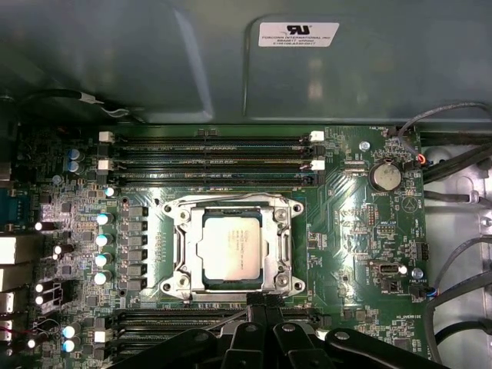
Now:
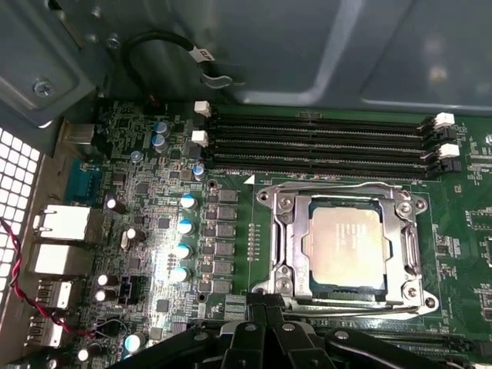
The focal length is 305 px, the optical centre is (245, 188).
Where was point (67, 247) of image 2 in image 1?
[2, 270]
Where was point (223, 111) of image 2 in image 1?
[129, 134]
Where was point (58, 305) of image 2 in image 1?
[6, 310]
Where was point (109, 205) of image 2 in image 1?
[37, 227]
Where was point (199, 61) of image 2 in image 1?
[92, 102]
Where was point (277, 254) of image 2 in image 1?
[178, 257]
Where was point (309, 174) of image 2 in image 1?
[206, 187]
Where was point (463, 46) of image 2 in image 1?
[309, 89]
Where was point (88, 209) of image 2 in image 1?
[14, 239]
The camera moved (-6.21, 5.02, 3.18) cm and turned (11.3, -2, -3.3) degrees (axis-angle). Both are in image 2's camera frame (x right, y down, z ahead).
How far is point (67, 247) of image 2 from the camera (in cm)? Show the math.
Match in image 1: (2, 270)
Lens distortion: small
Without the rotation = (2, 270) rotated by (-11.3, 2, 3.3) degrees = (-4, 321)
Parallax in y = 321 - 247 = 74 px
Pixels from centre = 321 - 188 = 133 px
Depth = (focal length * move down - pixels from centre * move ahead) / parallax = (305 * 5.02 - 133 * 3.18) / 74 = (1531.1 - 422.94) / 74 = 1108.16 / 74 = 15.0 cm
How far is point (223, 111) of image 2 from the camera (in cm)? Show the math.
Match in image 1: (129, 134)
Lens distortion: small
Without the rotation = (129, 134) rotated by (-11.3, 2, 3.3) degrees = (144, 189)
Parallax in x = 144 - 223 = -79 px
Pixels from centre = 144 - 245 = -101 px
Depth = (focal length * move right - pixels from centre * move ahead) / parallax = (305 * (-6.21) - (-101) * 3.18) / (-79) = (-1894.05 - (-321.18)) / (-79) = -1572.87 / (-79) = 19.9 cm
